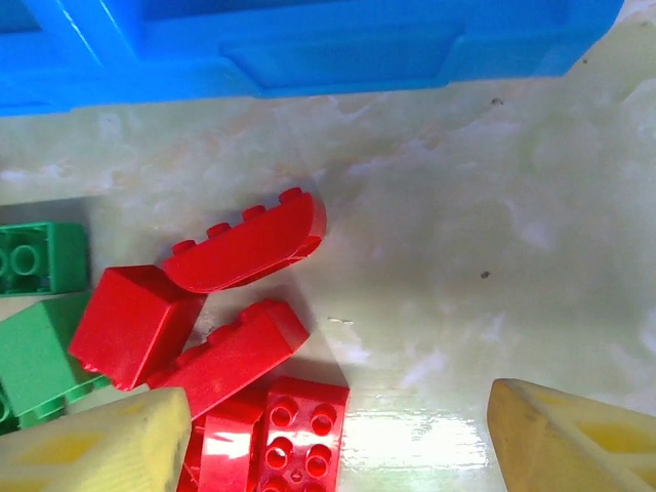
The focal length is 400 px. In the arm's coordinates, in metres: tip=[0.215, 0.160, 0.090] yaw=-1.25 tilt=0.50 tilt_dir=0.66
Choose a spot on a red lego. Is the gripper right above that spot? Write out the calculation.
Red lego: pixel (137, 322)
Going straight down, the gripper lands at: (370, 338)
Error right in the image ≈ -0.087 m
Error up in the image ≈ 0.011 m
Image right, in the arm's axes = (cos(yaw), sin(yaw)) = (cos(-1.25), sin(-1.25)) = (0.315, -0.949)
Image up, in the arm's axes = (-sin(yaw), cos(yaw)) = (0.949, 0.315)
Move = error right · image right + error up · image up = -0.087 · (0.315, -0.949) + 0.011 · (0.949, 0.315) = (-0.017, 0.086) m
Target = tip + move = (0.215, 0.160) + (-0.017, 0.086) = (0.198, 0.246) m
Distance to move = √((-0.017)² + 0.086²) = 0.088 m
Lined up (within 0.02 m)? 0.088 ≥ 0.02, so no
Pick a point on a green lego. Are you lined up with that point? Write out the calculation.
Green lego: pixel (44, 255)
Going straight down, the gripper lands at: (370, 338)
Error right in the image ≈ -0.139 m
Error up in the image ≈ 0.038 m
Image right, in the arm's axes = (cos(yaw), sin(yaw)) = (cos(-1.25), sin(-1.25)) = (0.315, -0.949)
Image up, in the arm's axes = (-sin(yaw), cos(yaw)) = (0.949, 0.315)
Move = error right · image right + error up · image up = -0.139 · (0.315, -0.949) + 0.038 · (0.949, 0.315) = (-0.008, 0.144) m
Target = tip + move = (0.215, 0.160) + (-0.008, 0.144) = (0.207, 0.304) m
Distance to move = √((-0.008)² + 0.144²) = 0.144 m
Lined up (within 0.02 m)? 0.144 ≥ 0.02, so no
